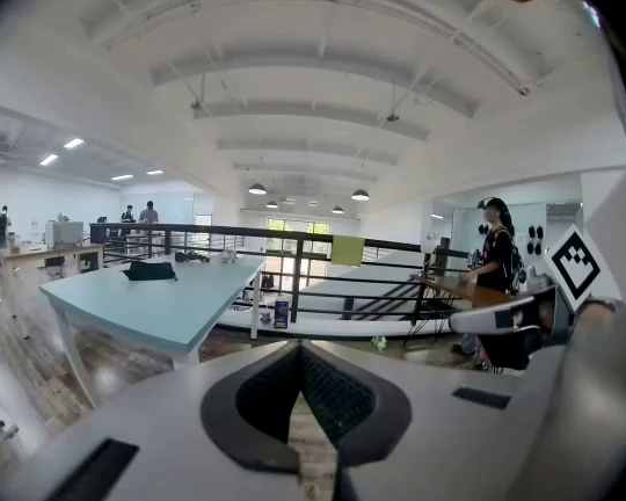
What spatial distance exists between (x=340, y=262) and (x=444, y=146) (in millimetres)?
4406

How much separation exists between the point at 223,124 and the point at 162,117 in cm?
163.3

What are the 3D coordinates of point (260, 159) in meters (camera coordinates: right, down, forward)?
(-1.748, -3.129, 5.422)

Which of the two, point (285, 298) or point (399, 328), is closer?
point (285, 298)

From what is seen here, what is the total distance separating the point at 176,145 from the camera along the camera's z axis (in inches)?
113.42

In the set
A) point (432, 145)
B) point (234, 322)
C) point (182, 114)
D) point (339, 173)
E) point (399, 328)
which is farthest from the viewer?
point (339, 173)

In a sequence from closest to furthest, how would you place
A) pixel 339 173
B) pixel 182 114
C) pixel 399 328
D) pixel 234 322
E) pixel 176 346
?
pixel 176 346 < pixel 234 322 < pixel 399 328 < pixel 182 114 < pixel 339 173

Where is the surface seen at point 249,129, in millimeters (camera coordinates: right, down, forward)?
(-1608, -3243, 3936)

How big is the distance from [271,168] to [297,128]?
2190mm

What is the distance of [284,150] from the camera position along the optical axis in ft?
15.626

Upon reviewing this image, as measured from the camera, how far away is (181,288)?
56.1 centimetres

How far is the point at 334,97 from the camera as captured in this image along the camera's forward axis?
2.933 meters

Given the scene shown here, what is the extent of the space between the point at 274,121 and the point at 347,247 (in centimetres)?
398.0

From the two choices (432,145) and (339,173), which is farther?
(339,173)

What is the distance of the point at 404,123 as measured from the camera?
10.955 ft

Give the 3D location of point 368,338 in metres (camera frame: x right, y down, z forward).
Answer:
(0.590, 0.912, 1.685)

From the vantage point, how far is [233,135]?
4116 mm

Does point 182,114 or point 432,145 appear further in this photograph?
point 432,145

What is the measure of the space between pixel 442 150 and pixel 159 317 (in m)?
5.532

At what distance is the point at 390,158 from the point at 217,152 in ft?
17.806

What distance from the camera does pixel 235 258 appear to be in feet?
3.982

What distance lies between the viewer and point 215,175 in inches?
190.85

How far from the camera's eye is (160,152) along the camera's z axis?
8.110ft
